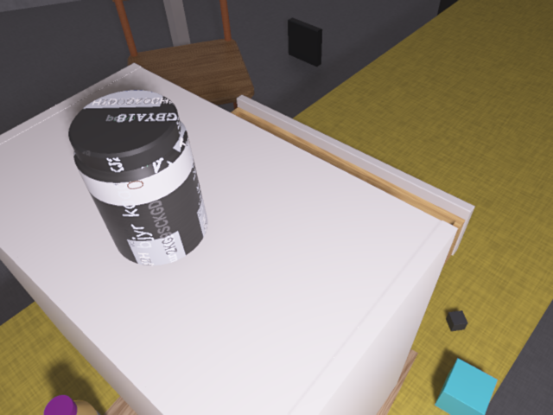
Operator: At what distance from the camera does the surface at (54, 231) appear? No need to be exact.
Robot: Its depth is about 391 mm.
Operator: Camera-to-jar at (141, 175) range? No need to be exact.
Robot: The camera is 290 mm from the jar at (141, 175).
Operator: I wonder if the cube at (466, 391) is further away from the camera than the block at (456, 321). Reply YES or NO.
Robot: NO
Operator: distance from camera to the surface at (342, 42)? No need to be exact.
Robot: Roughly 2730 mm from the viewpoint.
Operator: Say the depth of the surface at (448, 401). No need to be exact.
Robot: Close to 571 mm.
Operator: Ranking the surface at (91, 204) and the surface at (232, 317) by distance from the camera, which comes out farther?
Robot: That's the surface at (91, 204).
